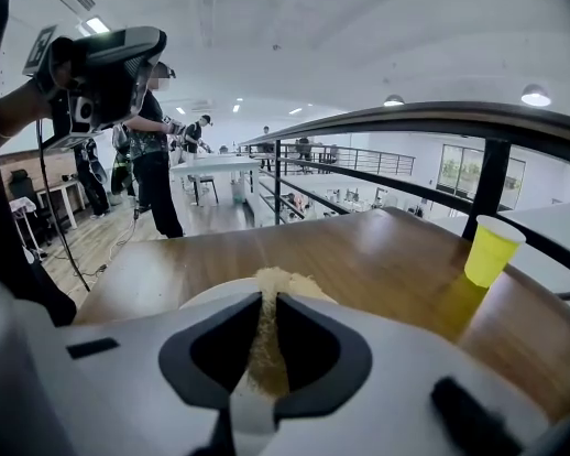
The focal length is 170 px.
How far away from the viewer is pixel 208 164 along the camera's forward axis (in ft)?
4.497

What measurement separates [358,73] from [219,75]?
380.1 centimetres

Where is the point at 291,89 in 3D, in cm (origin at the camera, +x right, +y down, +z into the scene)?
(22.6, -354.2, 344.5)

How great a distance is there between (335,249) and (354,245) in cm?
3.7

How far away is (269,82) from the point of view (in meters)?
3.179

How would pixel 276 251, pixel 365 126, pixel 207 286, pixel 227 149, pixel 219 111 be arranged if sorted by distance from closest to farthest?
pixel 207 286, pixel 276 251, pixel 365 126, pixel 219 111, pixel 227 149

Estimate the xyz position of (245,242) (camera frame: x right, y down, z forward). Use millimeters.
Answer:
(-60, 23, 250)

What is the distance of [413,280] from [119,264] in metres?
0.394

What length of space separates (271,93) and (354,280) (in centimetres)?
473.3

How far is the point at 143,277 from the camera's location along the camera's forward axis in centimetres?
16.1

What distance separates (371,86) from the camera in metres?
3.706

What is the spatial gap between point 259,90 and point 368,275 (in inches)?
184.19

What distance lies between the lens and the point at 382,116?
421 mm

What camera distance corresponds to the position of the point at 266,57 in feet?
8.986

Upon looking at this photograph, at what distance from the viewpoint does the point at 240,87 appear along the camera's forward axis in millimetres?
3095

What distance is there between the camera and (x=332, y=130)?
67.5cm

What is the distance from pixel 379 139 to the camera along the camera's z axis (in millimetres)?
5313

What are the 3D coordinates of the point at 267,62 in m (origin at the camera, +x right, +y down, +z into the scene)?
(-0.322, -3.929, 2.827)

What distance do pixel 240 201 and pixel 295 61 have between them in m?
3.772

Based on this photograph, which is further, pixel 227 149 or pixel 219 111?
pixel 227 149

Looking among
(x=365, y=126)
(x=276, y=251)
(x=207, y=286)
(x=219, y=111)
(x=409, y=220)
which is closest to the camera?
(x=207, y=286)

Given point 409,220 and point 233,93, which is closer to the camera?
point 409,220

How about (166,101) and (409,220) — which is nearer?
(409,220)
